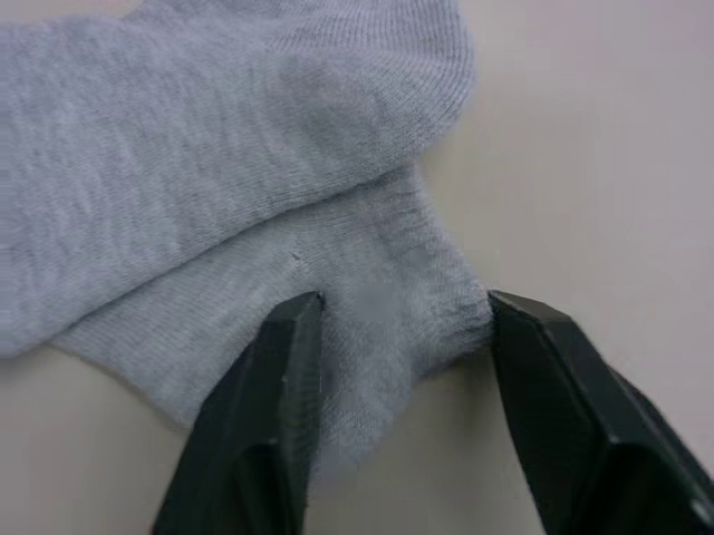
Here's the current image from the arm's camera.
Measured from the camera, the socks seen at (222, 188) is 3.7 inches away.
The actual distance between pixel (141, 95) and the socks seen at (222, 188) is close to 1.4 inches.
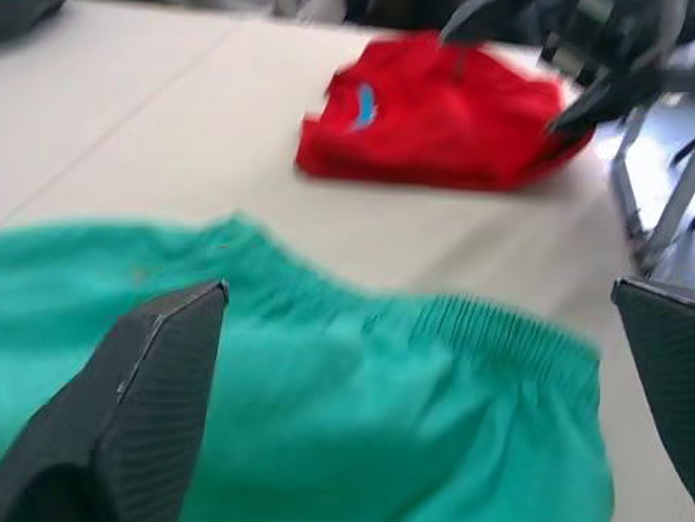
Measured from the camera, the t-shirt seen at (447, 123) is 17.0 inches away.
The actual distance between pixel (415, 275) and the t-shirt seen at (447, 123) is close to 6.3 inches.
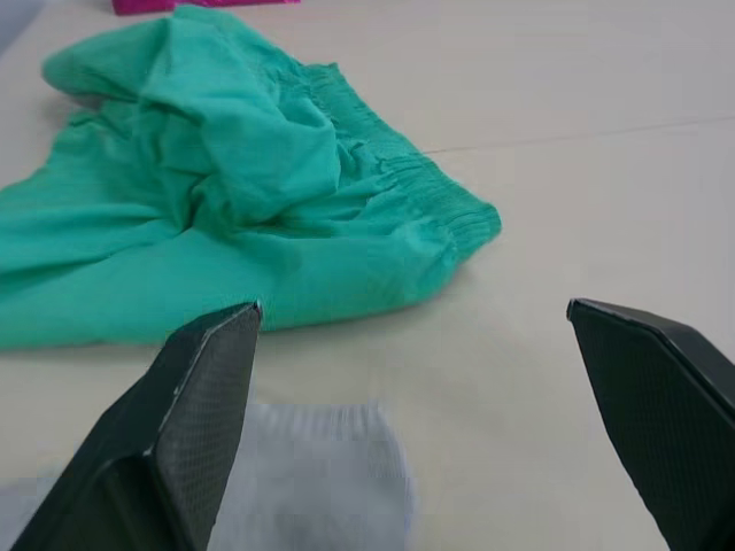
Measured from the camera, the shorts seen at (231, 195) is 9.0 inches away.
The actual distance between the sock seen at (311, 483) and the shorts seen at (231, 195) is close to 5.7 inches.
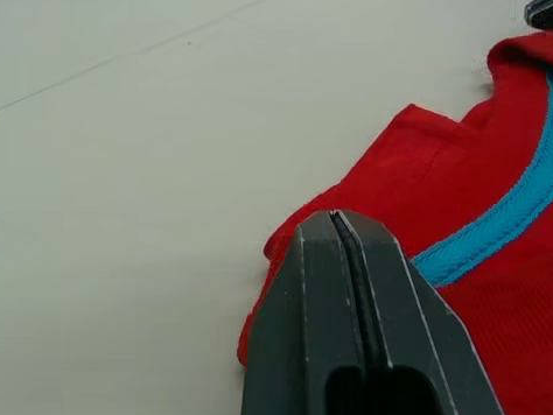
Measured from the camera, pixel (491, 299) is 3.6 inches away.
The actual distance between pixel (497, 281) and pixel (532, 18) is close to 5.1 inches.
